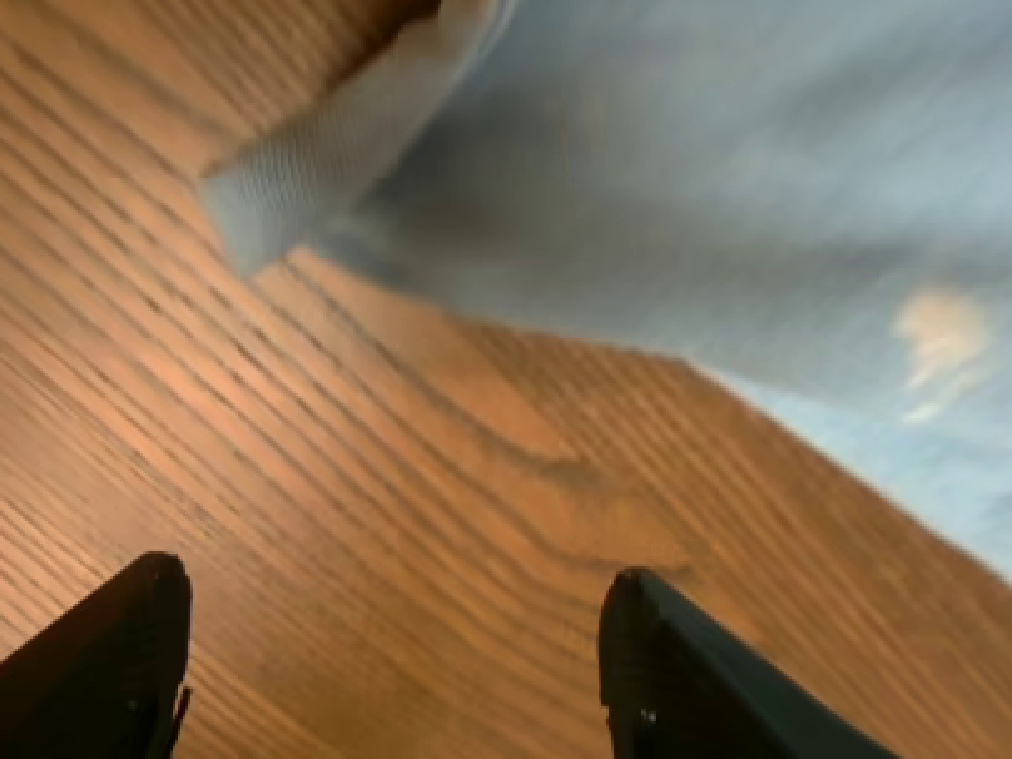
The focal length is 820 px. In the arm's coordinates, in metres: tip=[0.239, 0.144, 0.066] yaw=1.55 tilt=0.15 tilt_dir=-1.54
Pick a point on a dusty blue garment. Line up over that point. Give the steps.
Dusty blue garment: pixel (775, 136)
Where the gripper would land: (452, 313)
Gap right in the image ≈ 0.053 m
Gap up in the image ≈ 0.039 m
Image right, in the arm's axes = (cos(yaw), sin(yaw)) = (cos(1.55), sin(1.55)) = (0.021, 1.000)
Image up, in the arm's axes = (-sin(yaw), cos(yaw)) = (-1.000, 0.021)
Move = gap right * image right + gap up * image up = 0.053 * (0.021, 1.000) + 0.039 * (-1.000, 0.021) = (-0.038, 0.054) m
Goal = tip + move = (0.239, 0.144) + (-0.038, 0.054) = (0.201, 0.198) m
Length of the move = sqrt((-0.038)^2 + 0.054^2) = 0.066 m
Lined up already (within 0.02 m)? 0.066 >= 0.02, so no
